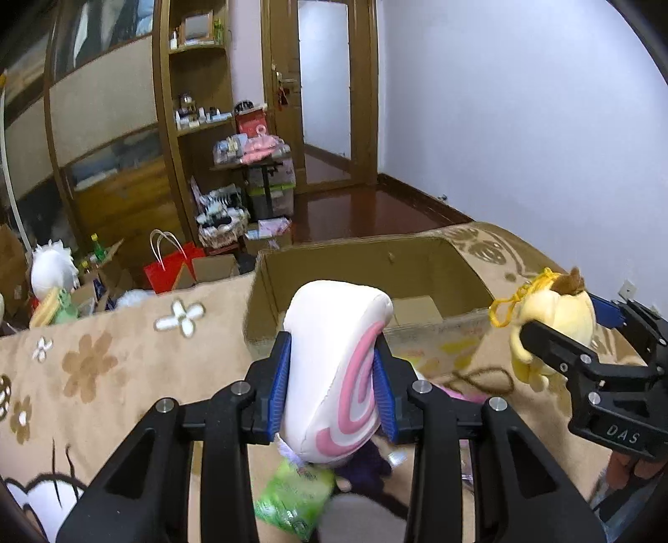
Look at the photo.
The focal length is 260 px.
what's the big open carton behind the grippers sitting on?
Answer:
It's sitting on a beige surface covered with a flower-patterned cloth.
distance camera pixel (x=277, y=236)
Use metres. A rough figure will do. Just the number.
Answer:
1.19
I want to know how far pixel (x=477, y=192) is from the camera. Use metres. A rough figure will do. Just the number.
Answer:
1.25
What's the distance from my viewpoint to the open cardboard box at pixel (x=368, y=267) in metres? A rough figure will do. Just the number.
Answer:
0.32
Distance of the pink swirl at pixel (x=334, y=368) from camera < 0.18 metres?
Answer:
Yep
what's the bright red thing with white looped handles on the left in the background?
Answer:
It's a red bag, like a gift or shopping bag.
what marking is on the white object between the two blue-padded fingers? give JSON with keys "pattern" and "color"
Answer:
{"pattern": "swirl", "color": "pink"}
